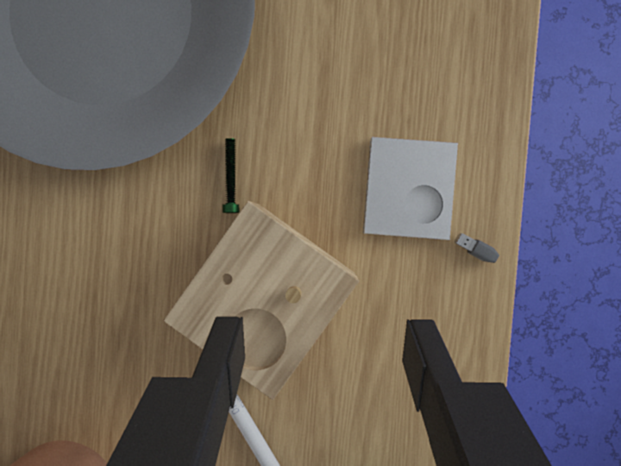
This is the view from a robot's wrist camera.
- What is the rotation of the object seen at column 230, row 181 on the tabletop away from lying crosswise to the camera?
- approx. 90 deg
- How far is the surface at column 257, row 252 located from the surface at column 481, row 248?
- approx. 16 centimetres
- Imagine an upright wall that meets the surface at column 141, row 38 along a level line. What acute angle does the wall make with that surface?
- approx. 90 deg
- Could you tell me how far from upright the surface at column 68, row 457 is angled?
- approx. 1 deg
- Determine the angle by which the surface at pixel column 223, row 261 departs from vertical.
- approx. 90 deg
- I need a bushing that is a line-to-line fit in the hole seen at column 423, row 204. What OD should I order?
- approx. 3 centimetres
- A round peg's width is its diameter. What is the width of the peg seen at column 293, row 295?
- approx. 1 centimetre
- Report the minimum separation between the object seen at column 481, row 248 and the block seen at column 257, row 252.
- approx. 7 centimetres
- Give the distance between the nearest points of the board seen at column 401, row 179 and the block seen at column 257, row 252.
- approx. 3 centimetres
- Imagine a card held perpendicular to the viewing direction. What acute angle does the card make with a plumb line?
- approx. 88 deg
